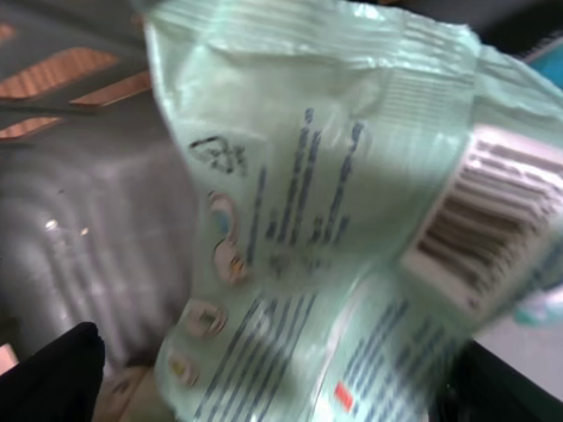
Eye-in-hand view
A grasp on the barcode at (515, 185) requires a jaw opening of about 1.6 cm.
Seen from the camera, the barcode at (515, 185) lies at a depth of 5.4 cm.
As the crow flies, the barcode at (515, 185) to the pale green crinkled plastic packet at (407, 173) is 1.4 cm.
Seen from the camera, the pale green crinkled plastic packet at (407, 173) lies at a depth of 5.9 cm.
